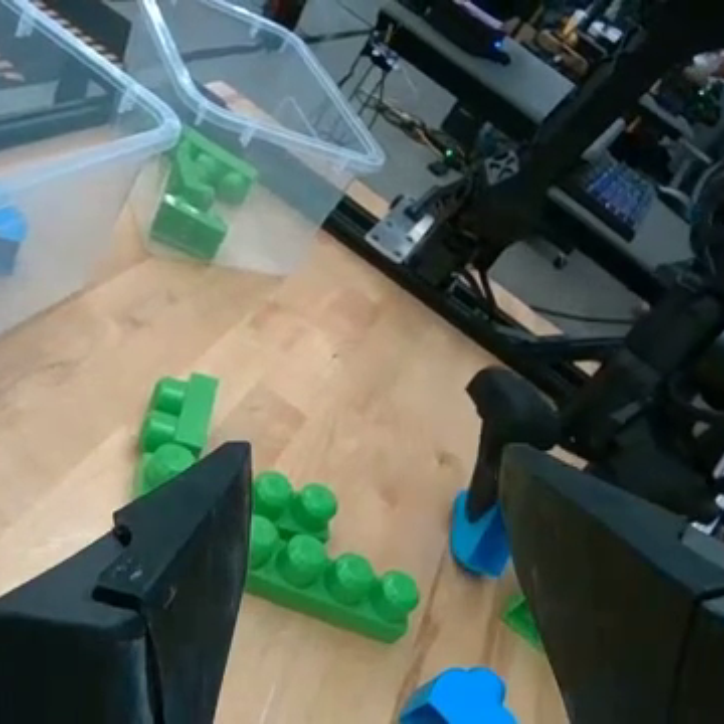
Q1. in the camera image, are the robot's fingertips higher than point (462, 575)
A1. Yes.

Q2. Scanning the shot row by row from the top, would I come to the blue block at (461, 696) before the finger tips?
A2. No.

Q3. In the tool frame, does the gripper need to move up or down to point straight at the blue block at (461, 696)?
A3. Shift down.

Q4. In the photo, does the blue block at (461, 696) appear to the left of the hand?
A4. no

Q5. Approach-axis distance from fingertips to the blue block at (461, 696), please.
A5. 0.190 m ahead.

